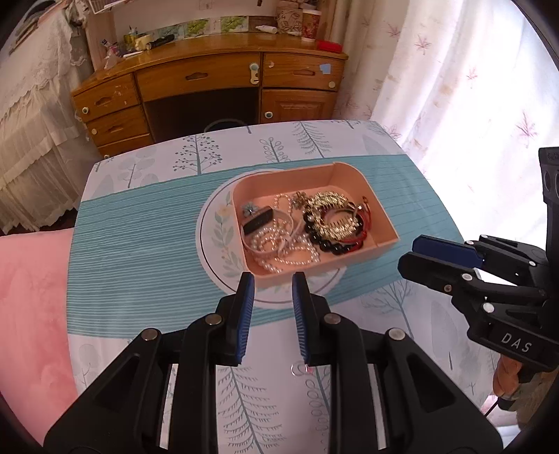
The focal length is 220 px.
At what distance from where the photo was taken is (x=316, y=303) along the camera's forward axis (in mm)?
88

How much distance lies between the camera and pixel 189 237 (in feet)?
0.855

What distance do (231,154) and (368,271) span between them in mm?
279

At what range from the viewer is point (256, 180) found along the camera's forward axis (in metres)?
0.268

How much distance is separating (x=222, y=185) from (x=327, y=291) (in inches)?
8.11

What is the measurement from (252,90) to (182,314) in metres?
0.829

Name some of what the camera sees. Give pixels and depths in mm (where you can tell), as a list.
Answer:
- black bead bracelet (323, 241)
- gold comb (335, 218): 270 mm
- shallow pink plastic tray (353, 178): 287 mm
- white pearl necklace (299, 262)
- round white plate (213, 241): 261 mm

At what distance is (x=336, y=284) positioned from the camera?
24.0cm

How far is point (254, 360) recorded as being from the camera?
18.8 centimetres

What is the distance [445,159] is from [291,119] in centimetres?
68.7

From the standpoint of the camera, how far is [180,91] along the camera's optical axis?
68.0 cm

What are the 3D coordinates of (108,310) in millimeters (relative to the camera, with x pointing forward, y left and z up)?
(193, 210, -117)

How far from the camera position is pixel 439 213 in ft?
1.025

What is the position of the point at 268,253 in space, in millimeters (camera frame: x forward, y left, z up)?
(229, 6, -36)

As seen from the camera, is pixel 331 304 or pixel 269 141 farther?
pixel 269 141

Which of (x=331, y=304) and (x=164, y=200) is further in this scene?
(x=164, y=200)

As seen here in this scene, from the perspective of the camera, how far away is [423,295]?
231 millimetres
